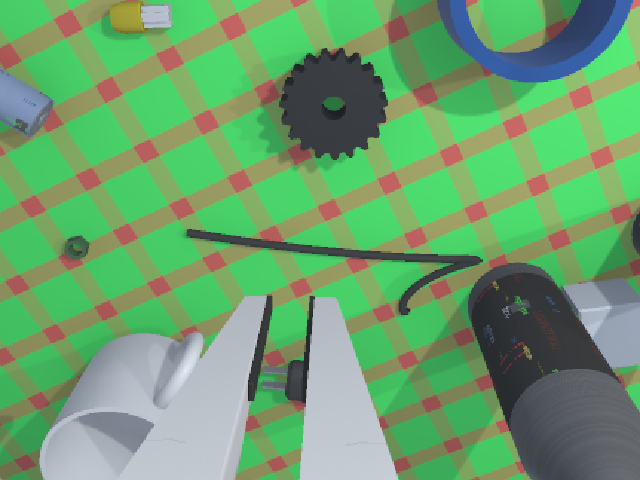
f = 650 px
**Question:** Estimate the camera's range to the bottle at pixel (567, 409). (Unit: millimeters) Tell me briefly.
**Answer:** Depth: 302 mm.

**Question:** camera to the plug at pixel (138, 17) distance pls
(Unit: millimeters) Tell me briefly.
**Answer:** 355 mm.

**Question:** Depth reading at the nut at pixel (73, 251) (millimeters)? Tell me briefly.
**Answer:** Roughly 427 mm.

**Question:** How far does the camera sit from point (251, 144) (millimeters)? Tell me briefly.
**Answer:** Somewhere near 397 mm.

